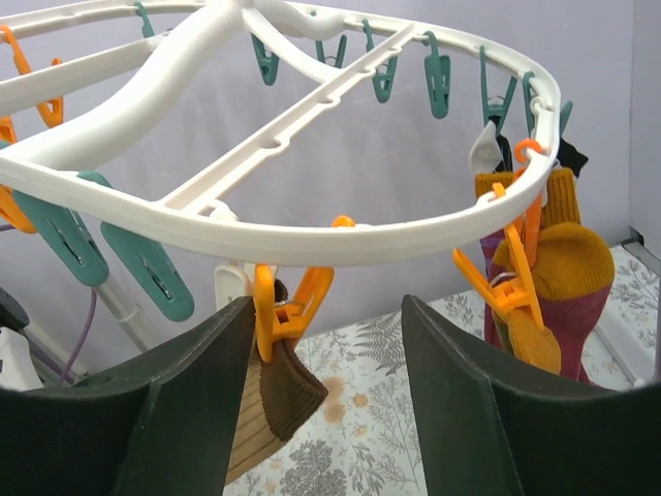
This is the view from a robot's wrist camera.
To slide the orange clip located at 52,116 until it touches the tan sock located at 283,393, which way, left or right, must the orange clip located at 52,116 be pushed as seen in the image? right
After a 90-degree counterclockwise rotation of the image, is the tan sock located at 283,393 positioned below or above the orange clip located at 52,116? above
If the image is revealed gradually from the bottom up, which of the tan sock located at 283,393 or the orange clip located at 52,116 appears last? the orange clip
